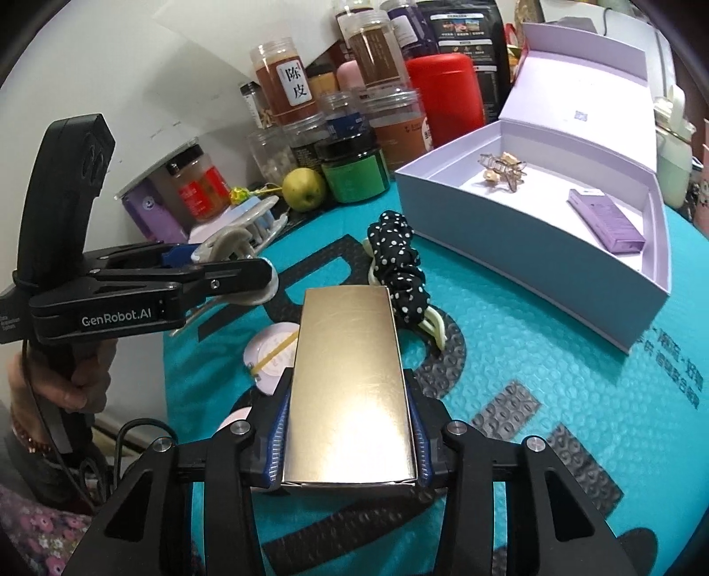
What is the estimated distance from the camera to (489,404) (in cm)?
12.7

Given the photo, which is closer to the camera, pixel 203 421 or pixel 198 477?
pixel 198 477

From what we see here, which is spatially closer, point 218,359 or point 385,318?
point 385,318

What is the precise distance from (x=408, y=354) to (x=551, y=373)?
0.091 m

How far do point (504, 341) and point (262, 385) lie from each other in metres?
0.154

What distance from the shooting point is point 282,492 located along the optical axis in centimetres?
12.3

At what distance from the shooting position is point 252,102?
0.296 metres

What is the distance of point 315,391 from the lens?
0.099m

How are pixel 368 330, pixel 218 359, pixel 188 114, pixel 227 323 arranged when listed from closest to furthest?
pixel 368 330 → pixel 218 359 → pixel 227 323 → pixel 188 114

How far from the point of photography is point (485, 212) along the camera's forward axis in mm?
158

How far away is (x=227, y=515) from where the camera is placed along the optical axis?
42mm

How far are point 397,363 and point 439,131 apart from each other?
0.325 metres

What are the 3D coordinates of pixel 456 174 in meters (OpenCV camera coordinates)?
(0.114, -0.136, 0.252)

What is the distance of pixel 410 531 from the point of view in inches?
3.76

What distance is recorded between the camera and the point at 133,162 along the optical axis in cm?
27.4

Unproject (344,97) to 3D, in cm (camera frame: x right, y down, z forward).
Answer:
(-0.5, -27.3, 28.8)

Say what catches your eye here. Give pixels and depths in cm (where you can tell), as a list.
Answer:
- gold hair clip (503, 171): 22.8 cm
- polka-dot scrunchie (399, 266): 15.8 cm
- open lilac box (554, 248): 12.7 cm
- flat gold box (350, 381): 10.1 cm
- purple comb (605, 219)

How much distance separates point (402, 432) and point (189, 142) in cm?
38.3
